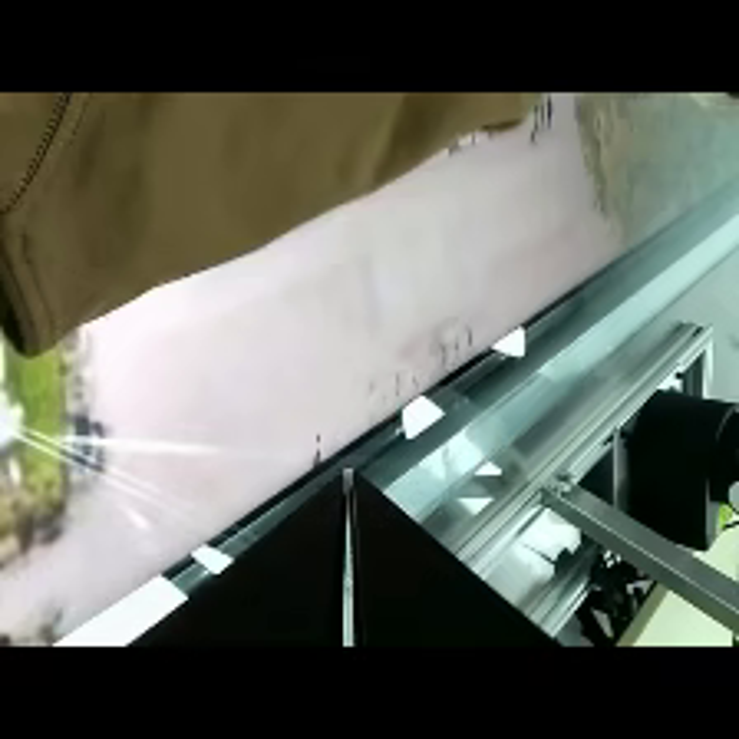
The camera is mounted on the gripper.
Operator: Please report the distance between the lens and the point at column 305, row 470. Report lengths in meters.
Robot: The depth is 0.431 meters.
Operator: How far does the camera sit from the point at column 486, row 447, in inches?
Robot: About 22.3 inches from the camera.
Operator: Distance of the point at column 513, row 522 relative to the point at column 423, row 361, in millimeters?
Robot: roughly 181 millimeters
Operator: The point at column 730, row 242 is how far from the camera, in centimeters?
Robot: The camera is 89.8 centimeters from the point at column 730, row 242.
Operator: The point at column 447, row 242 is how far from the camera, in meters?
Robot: About 0.477 meters from the camera.
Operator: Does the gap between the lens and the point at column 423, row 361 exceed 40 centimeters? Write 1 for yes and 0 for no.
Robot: 1
